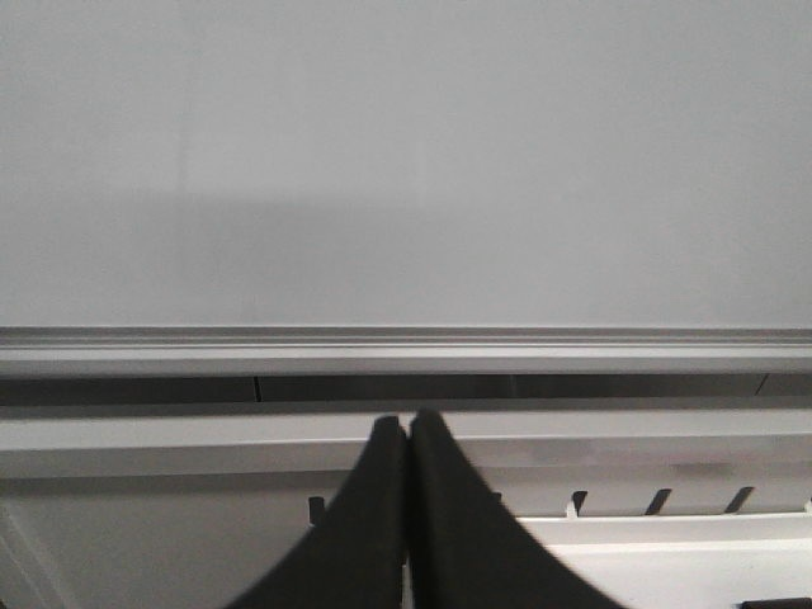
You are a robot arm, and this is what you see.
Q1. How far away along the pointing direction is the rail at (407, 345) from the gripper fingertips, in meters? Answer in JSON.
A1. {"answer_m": 0.10}

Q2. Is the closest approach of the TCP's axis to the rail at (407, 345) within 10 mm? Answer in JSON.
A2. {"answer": false}

